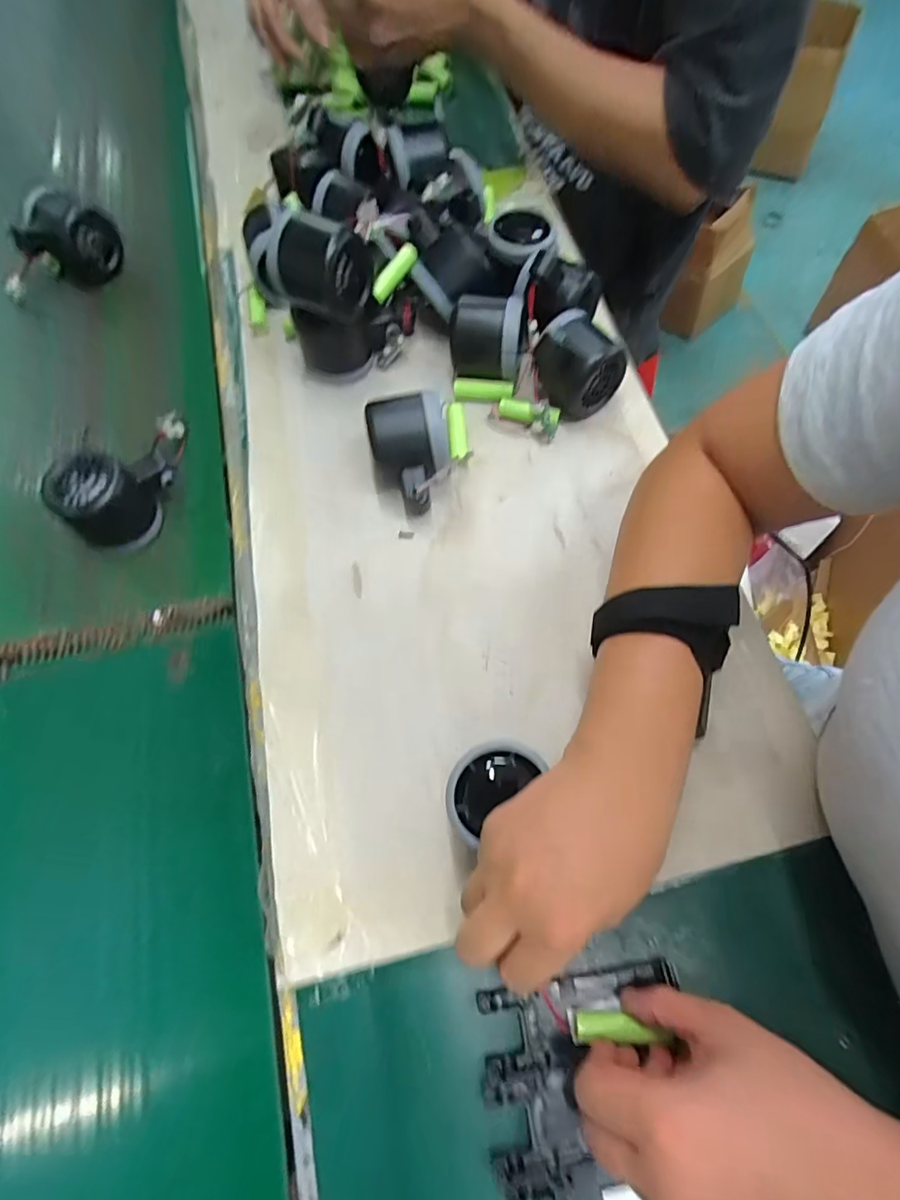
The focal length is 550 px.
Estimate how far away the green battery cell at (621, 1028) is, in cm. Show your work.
Endpoints: (569, 1030), (668, 1032)
Actual span: about 5.0 cm
Apparent span = sqrt((668 - 569)^2 + (1032 - 1030)^2) = 99 px
Distance from the camera = focal length * actual span / apparent span = 550 * 5.0 / 99 = 27.8 cm
